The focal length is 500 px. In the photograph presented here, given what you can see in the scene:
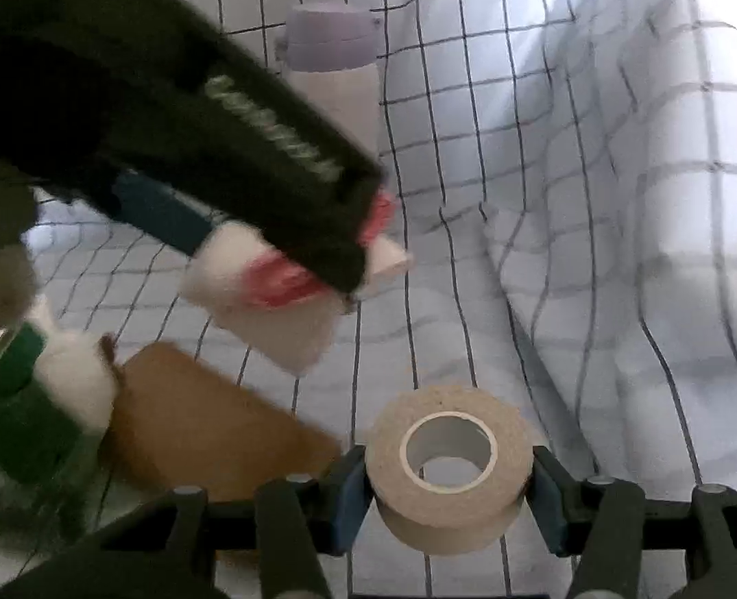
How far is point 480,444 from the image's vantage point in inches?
4.82

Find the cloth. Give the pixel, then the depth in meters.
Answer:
[275, 320], 0.174 meters

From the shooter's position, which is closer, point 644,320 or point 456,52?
point 644,320

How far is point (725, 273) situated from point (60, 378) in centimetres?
27.2

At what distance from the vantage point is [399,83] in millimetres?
358

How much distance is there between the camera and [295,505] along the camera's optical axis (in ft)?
0.27

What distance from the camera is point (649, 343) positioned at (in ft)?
0.53

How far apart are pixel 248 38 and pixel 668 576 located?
42.0cm

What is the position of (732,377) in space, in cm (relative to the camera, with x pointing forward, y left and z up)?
(13.3, -11.6, -2.4)

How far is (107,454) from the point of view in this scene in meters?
0.24

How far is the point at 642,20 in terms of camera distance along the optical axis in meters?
0.22

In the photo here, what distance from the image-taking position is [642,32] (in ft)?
0.72

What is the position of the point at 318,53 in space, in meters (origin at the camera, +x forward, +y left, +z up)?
(0.287, 0.035, 0.149)

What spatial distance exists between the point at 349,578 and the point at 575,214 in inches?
9.37

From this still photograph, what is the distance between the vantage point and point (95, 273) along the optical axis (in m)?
0.38

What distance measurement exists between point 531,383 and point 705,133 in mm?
156

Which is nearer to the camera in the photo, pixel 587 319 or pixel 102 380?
pixel 102 380

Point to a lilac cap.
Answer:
[332, 38]

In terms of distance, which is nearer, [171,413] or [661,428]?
[661,428]

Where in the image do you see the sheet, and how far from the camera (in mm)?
[577, 155], 299 mm
